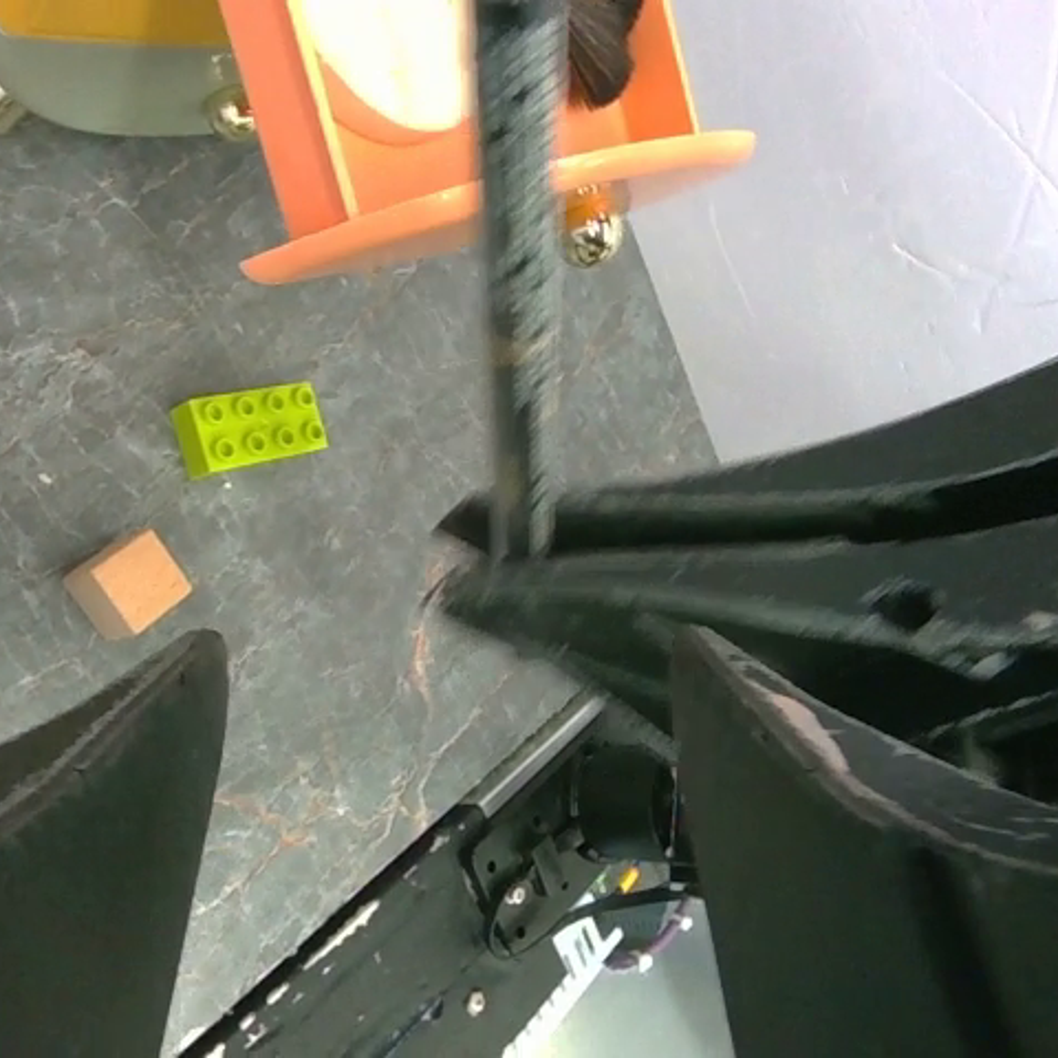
The width of the wooden block at x=128, y=585 is 0.038 meters.
Edge to edge, the green block at x=245, y=428 spans 0.033 meters.
The longest measurement of the green block at x=245, y=428 is around 0.065 meters.
